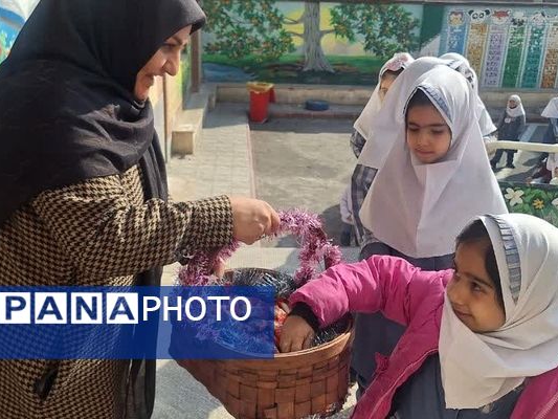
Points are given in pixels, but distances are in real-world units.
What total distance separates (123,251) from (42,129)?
0.31 meters

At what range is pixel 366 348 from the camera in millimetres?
2213

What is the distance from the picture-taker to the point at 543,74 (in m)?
11.5

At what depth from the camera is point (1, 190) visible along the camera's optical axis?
139cm

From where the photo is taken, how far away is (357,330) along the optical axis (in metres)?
2.24

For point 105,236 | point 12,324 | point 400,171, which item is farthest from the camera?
point 400,171

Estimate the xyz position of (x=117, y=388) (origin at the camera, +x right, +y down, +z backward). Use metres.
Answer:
(-0.46, 0.50, -1.79)

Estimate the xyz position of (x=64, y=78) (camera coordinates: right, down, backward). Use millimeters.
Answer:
(-477, -292, -1410)

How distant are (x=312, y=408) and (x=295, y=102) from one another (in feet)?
33.2

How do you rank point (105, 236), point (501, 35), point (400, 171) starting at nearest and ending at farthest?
point (105, 236), point (400, 171), point (501, 35)

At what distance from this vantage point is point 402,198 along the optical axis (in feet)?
7.44

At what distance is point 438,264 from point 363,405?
25.2 inches

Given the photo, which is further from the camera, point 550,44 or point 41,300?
point 550,44

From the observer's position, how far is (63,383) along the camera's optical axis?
1.57 metres

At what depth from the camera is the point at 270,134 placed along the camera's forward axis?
9778 mm

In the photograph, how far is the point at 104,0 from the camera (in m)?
1.50

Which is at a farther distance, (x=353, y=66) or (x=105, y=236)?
(x=353, y=66)

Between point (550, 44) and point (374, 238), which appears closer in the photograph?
point (374, 238)

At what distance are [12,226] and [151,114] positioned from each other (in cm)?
47

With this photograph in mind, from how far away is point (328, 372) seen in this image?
62.9 inches

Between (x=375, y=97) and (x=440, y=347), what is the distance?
2.77 m

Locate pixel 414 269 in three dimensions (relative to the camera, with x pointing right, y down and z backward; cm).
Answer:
(39, 17, -180)

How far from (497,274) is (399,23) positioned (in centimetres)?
1056
